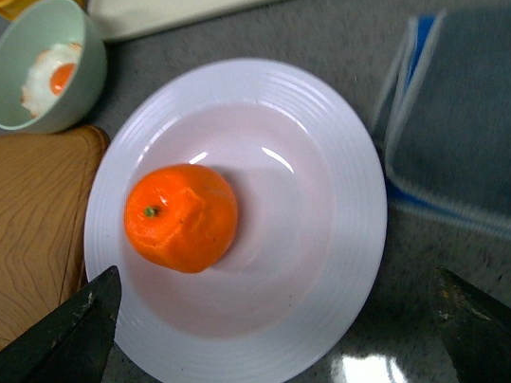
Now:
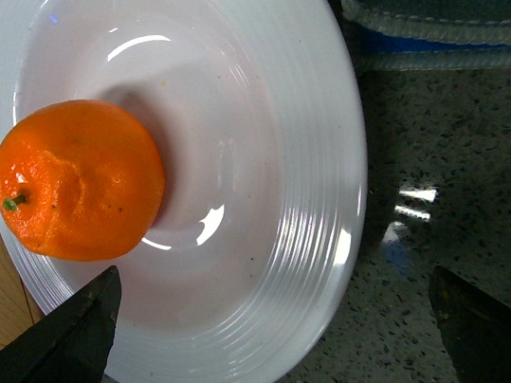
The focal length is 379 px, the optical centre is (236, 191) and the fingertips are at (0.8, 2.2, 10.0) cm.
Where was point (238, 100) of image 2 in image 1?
[306, 200]
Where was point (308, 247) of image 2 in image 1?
[332, 297]
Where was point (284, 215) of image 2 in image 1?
[322, 274]
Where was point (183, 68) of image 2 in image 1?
[272, 171]
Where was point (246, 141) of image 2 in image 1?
[302, 227]
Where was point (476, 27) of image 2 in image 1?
[445, 200]
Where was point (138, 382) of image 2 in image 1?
[167, 374]
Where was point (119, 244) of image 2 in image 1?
[199, 263]
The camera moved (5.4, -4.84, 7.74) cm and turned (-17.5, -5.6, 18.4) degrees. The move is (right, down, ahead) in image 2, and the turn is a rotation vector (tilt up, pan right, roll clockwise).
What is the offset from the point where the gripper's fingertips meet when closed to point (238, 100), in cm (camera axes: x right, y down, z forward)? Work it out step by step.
Match in image 1: (306, 200)
Lens distortion: small
Corrected for the turn = (306, 200) rotated by (17.5, 5.6, -18.4) degrees = (329, 51)
Parallax in x = 329 − 238 = 91 px
Pixels from centre = 329 − 236 = 93 px
Depth = (focal length × move right − pixels from centre × move ahead) ÷ parallax = (379 × 5.4 − 93 × 7.74) ÷ 91 = (2046.6 − 719.82) ÷ 91 = 1326.78 ÷ 91 = 14.6 cm
Right of the camera = (x − centre x) × depth ÷ focal length = (238 − 236) × 14.6 ÷ 379 = 0.1 cm
Down from the camera = (y − centre y) × depth ÷ focal length = (100 − 191) × 14.6 ÷ 379 = -3.5 cm
Offset = (right, down, depth) − fingertips = (0.1, -3.5, 14.6) − (0.8, 2.2, 10.0) = (-0.7, -5.7, 4.6) cm
Between the fingers? no
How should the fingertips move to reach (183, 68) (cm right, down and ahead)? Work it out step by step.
Match in image 1: (272, 171)
Lens distortion: small
Corrected for the turn = (272, 171) rotated by (17.5, 5.6, -18.4) degrees = (285, 32)
Parallax in x = 285 − 183 = 102 px
Pixels from centre = 285 − 236 = 49 px
Depth = (focal length × move right − pixels from centre × move ahead) ÷ parallax = (379 × 5.4 − 49 × 7.74) ÷ 102 = (2046.6 − 379.26) ÷ 102 = 1667.34 ÷ 102 = 16.3 cm
Right of the camera = (x − centre x) × depth ÷ focal length = (183 − 236) × 16.3 ÷ 379 = -2.3 cm
Down from the camera = (y − centre y) × depth ÷ focal length = (68 − 191) × 16.3 ÷ 379 = -5.3 cm
Offset = (right, down, depth) − fingertips = (-2.3, -5.3, 16.3) − (0.8, 2.2, 10.0) = (-3.1, -7.5, 6.3) cm
Between the fingers? no
